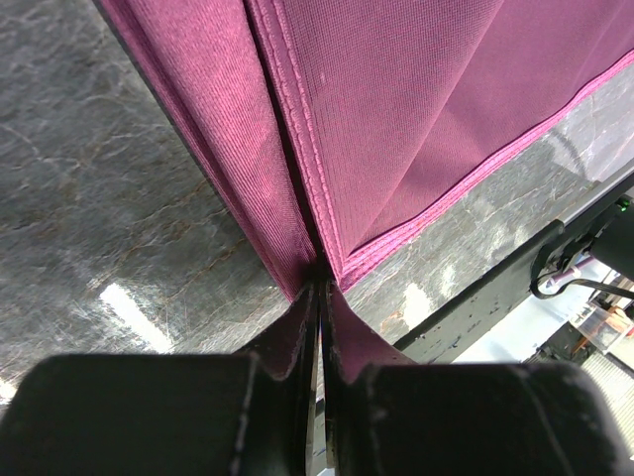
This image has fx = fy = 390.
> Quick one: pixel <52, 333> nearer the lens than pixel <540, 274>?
Yes.
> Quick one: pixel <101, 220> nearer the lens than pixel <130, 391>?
No.
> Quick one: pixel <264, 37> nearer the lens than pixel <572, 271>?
Yes.
